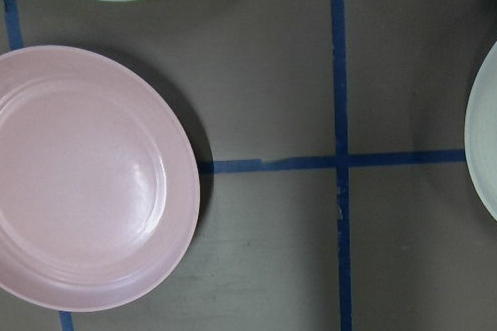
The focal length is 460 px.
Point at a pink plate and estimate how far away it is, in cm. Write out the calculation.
Position in the image: (90, 181)
Edges: (88, 52), (88, 310)
Size in pixels = 310 - 52 = 258 px
Physical size ≈ 18.7 cm
Distance from the camera = focal length * physical size / size in pixels = 460 * 18.7 / 258 = 33.3 cm
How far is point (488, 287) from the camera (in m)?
0.355
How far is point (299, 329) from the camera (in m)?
0.363
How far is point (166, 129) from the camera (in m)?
0.318
